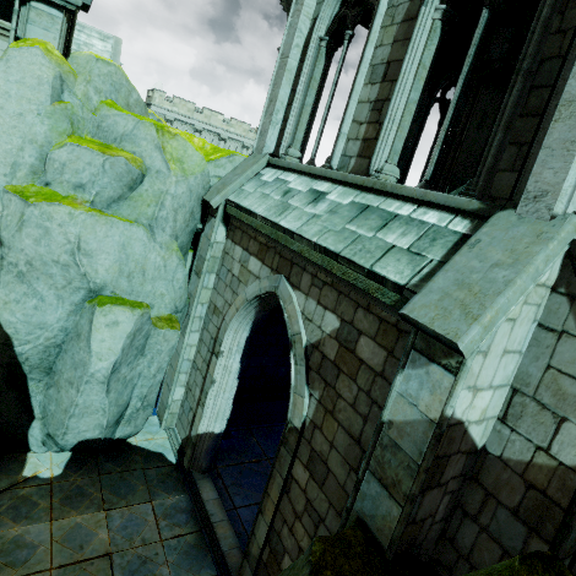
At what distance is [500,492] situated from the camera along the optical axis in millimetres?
4443

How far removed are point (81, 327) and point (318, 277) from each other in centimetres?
483

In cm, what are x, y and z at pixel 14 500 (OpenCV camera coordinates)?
(-519, 398, 789)

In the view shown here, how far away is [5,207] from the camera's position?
744cm

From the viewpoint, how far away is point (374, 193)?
624 cm

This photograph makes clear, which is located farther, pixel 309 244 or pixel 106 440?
pixel 106 440

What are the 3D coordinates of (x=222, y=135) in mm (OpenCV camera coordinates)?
(-7843, -18477, 45743)

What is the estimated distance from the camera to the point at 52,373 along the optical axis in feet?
27.6

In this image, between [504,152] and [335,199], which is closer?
[504,152]

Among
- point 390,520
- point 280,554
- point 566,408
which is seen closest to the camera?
point 566,408

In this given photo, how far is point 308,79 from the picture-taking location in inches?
332

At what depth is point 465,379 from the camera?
12.5 ft

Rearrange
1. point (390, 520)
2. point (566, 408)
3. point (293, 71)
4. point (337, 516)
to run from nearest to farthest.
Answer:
point (566, 408) → point (390, 520) → point (337, 516) → point (293, 71)

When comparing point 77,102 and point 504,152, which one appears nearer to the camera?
point 504,152

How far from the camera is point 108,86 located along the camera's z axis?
28.4ft

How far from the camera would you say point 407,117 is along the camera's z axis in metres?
6.09

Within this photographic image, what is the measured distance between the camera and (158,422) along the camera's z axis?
11057 mm

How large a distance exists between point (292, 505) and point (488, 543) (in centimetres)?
284

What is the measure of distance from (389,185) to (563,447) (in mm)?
3862

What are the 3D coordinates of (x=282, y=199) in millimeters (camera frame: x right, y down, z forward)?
(-104, -1791, 7647)

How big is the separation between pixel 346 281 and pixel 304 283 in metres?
1.16

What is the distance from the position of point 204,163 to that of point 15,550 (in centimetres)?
800

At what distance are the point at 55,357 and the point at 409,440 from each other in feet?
23.8
